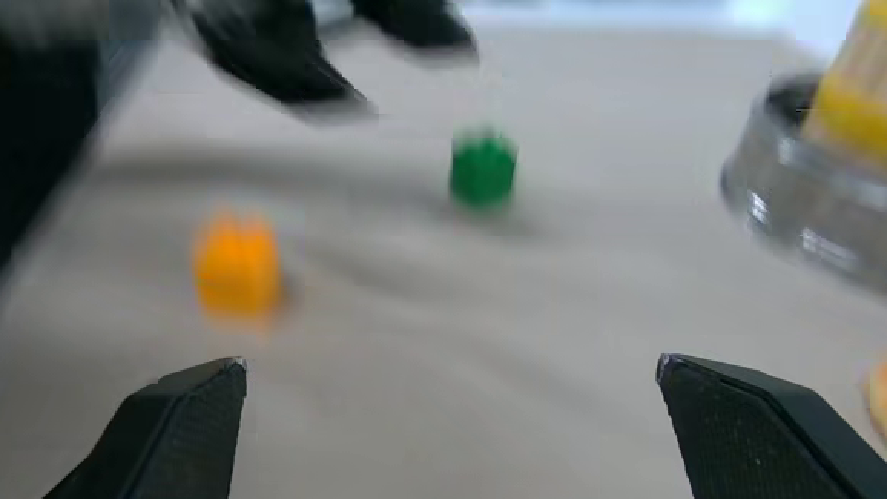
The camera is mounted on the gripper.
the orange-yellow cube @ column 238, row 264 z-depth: 11.0 inches
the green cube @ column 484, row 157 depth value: 14.6 inches
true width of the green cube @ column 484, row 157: 1.6 inches
